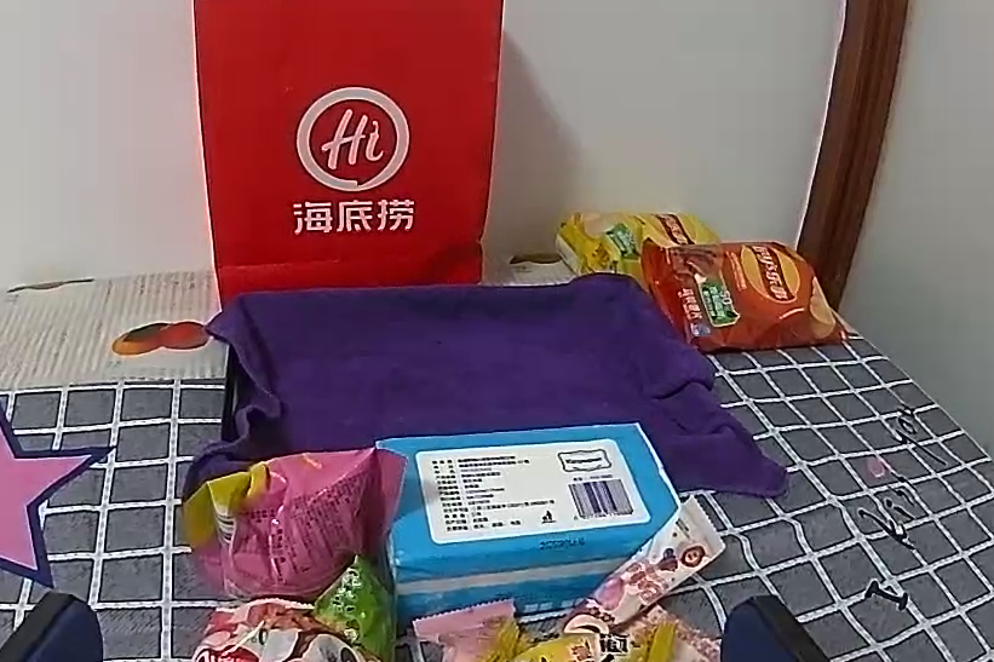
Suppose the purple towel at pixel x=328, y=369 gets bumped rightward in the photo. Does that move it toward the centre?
yes
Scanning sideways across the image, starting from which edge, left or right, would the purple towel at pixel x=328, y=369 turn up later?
right
